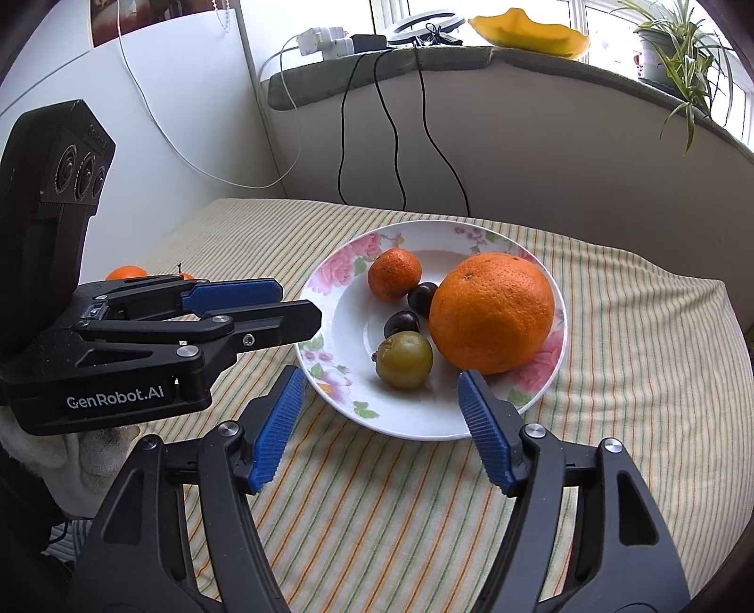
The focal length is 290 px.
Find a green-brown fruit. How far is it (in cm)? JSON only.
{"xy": [405, 360], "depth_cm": 15.0}
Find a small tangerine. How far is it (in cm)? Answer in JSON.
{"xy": [395, 275], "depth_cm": 19.5}
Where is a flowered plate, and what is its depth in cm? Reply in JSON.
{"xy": [440, 409], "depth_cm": 14.4}
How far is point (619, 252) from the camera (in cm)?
21.5
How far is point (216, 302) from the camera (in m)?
0.141
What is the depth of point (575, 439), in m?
0.126
